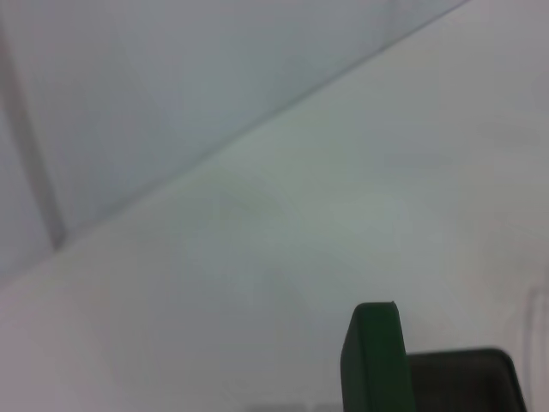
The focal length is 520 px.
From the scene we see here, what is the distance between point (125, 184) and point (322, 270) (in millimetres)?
174

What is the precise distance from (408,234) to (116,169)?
233mm

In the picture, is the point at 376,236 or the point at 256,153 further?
the point at 256,153

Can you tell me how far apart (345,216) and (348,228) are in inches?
0.50

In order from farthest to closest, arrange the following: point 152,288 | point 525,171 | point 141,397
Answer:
1. point 525,171
2. point 152,288
3. point 141,397

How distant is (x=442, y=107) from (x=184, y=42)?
27.1cm

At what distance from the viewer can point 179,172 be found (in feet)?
1.455

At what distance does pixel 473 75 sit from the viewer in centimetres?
56.1

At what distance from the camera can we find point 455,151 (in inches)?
18.72

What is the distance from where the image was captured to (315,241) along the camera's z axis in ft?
1.305

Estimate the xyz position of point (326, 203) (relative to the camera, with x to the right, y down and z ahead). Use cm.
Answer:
(4.7, -0.4, 42.6)

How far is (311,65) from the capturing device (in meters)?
0.507

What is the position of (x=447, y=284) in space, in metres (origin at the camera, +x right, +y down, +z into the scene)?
(0.127, 0.054, 0.373)

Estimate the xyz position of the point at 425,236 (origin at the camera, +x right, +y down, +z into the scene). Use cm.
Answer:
(12.0, 2.2, 40.3)

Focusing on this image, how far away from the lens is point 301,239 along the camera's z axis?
0.398m

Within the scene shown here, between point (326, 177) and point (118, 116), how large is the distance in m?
0.176

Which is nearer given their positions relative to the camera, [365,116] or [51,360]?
[51,360]

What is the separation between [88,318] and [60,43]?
0.578 feet

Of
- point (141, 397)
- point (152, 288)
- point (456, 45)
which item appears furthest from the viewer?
point (456, 45)

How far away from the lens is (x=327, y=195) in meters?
0.433

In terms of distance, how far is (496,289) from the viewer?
0.371 meters

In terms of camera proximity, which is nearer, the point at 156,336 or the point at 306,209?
the point at 156,336

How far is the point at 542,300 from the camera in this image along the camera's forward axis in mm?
365
